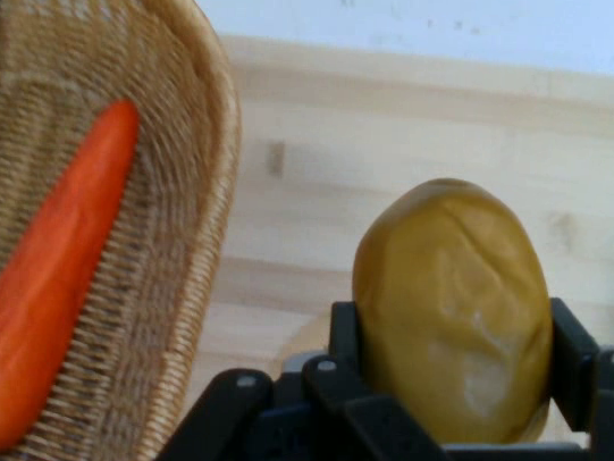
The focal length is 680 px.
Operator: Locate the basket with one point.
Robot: [190, 172]
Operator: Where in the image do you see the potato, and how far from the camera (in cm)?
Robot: [454, 308], 15.6 cm
